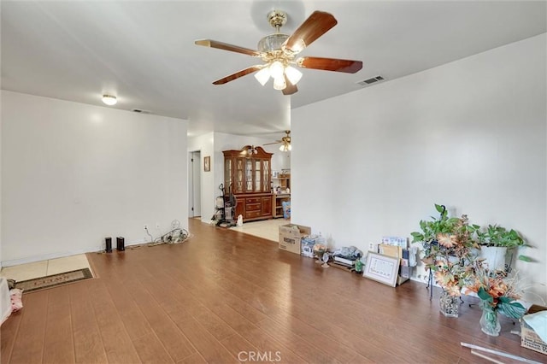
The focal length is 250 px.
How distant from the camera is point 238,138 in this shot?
26.4ft

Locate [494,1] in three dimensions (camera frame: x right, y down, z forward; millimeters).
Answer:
(1764, -1443, 2025)

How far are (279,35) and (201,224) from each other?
6343mm

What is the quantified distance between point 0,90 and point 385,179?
6.02m

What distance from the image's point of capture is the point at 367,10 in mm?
2090

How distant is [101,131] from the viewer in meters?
4.82

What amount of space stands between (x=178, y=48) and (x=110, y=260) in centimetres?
361

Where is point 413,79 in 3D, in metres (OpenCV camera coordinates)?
(1.88, -1.38, 3.42)

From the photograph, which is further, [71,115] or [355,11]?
[71,115]

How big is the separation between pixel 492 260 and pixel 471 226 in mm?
395

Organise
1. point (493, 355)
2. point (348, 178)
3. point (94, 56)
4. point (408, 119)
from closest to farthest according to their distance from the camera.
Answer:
1. point (493, 355)
2. point (94, 56)
3. point (408, 119)
4. point (348, 178)

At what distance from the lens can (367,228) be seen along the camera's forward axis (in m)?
3.95

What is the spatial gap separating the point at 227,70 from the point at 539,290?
13.5 feet

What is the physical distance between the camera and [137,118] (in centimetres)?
524

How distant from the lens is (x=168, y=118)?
5.68 metres

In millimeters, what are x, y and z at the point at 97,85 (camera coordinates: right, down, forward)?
(-2553, -1398, 3688)

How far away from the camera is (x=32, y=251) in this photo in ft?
13.7

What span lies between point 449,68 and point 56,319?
5115mm

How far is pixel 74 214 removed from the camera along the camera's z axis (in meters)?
4.56

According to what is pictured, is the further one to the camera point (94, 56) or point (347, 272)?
point (347, 272)

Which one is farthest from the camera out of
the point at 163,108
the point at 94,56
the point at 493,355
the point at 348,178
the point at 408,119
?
the point at 163,108

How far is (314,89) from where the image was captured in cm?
397

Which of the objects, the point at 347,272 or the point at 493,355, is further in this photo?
the point at 347,272
